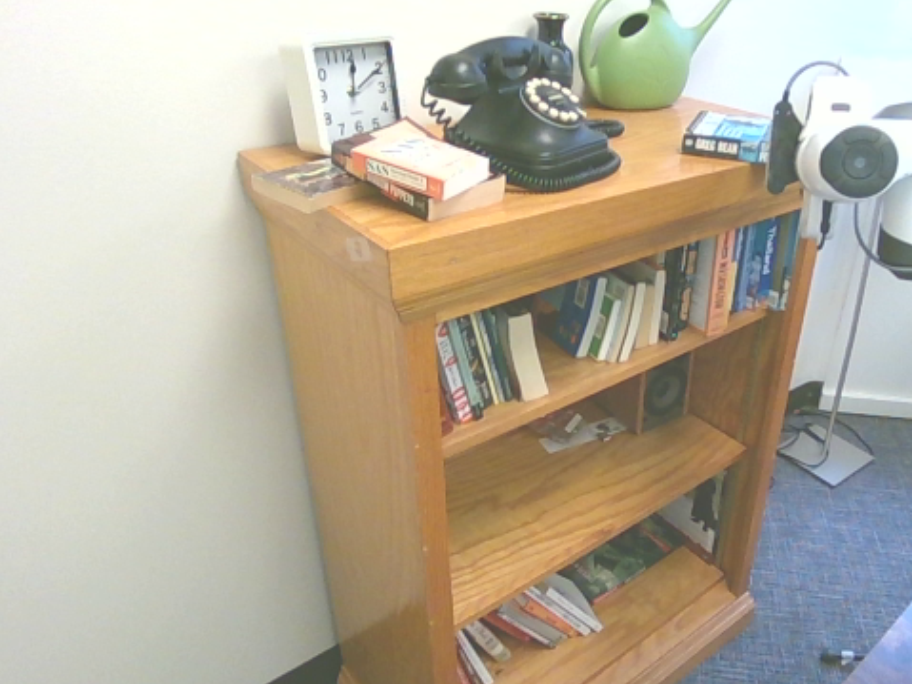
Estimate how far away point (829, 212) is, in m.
0.886
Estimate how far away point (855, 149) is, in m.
0.715
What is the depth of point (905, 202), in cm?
75.9
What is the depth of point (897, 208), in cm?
76.7
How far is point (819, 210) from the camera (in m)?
0.901
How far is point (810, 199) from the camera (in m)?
0.902
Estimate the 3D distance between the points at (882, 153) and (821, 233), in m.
0.191
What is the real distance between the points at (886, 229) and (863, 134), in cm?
12.2
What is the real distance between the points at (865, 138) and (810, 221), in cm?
20.3
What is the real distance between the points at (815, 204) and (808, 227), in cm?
2.8
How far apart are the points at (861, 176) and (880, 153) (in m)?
0.026
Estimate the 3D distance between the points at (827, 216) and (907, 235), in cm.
13.4
